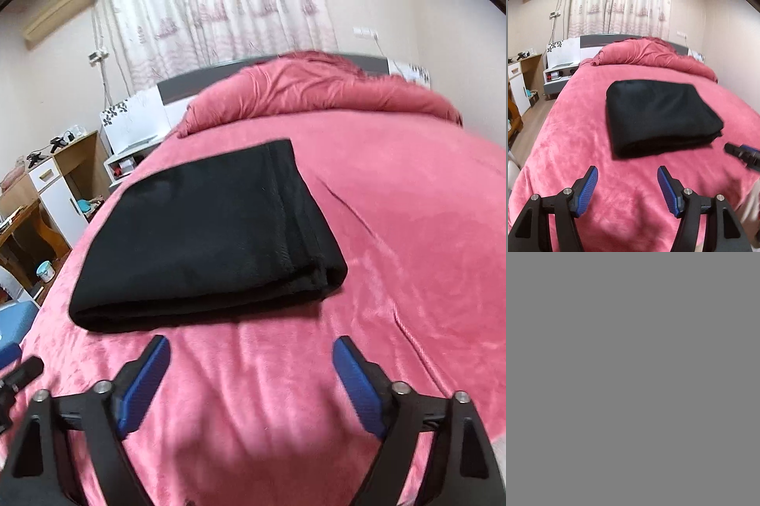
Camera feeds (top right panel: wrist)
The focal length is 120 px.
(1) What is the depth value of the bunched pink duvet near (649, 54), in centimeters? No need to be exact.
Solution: 109 cm
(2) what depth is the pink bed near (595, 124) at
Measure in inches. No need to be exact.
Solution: 12 in
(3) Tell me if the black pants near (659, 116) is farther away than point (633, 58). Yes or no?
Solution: No
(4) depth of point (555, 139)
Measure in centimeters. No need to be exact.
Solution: 25 cm
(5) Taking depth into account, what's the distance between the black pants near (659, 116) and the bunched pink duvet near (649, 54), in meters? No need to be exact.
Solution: 1.11 m
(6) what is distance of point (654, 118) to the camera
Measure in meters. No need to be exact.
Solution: 0.25 m
